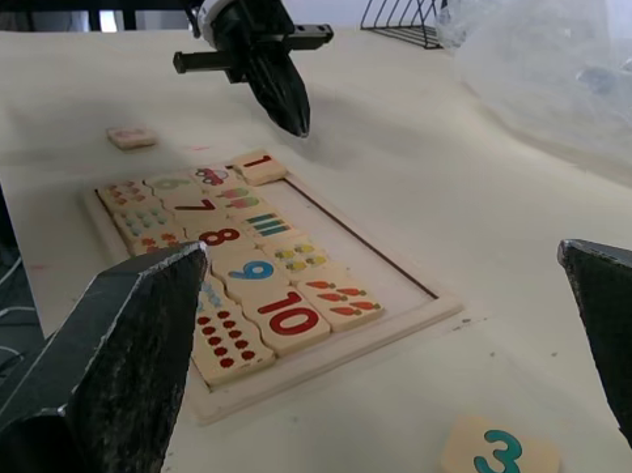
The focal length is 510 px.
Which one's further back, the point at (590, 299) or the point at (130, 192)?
The point at (130, 192).
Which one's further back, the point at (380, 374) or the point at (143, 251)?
The point at (143, 251).
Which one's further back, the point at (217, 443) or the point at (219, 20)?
The point at (219, 20).
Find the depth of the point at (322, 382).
19.6 centimeters.
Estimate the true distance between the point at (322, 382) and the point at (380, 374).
2.3 centimeters.
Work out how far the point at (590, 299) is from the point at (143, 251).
21.5 centimeters.
